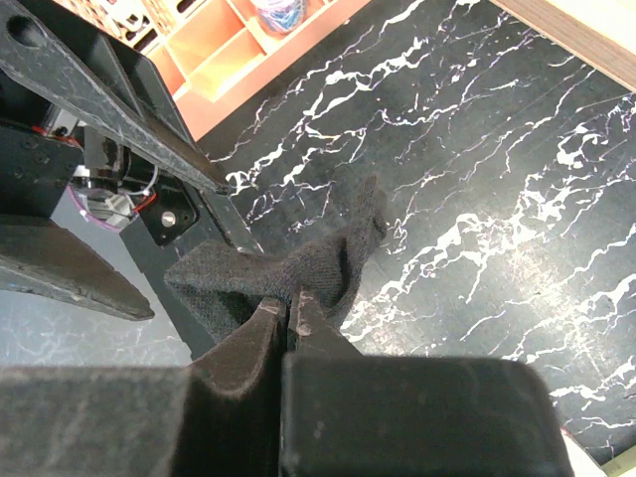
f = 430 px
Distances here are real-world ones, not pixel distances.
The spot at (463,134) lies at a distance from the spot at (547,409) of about 45.3 centimetres.
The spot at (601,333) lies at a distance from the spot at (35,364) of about 70.9 centimetres.
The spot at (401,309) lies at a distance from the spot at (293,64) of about 30.7 centimetres.
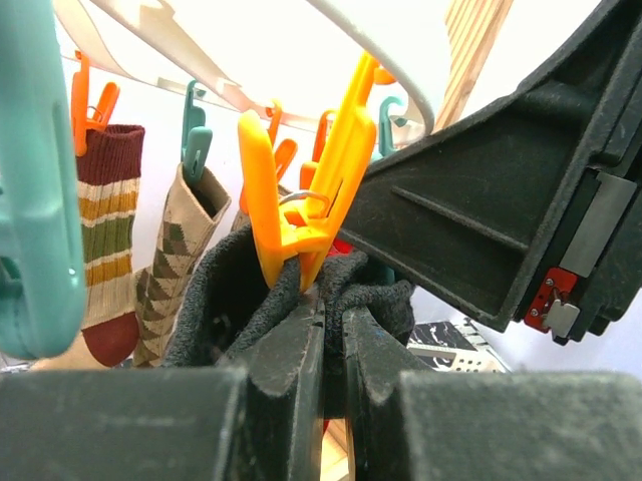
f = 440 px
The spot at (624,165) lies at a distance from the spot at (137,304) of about 36.1 centimetres.
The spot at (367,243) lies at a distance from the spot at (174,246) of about 21.1 centimetres.
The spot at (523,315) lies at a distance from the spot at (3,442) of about 12.9 centimetres.
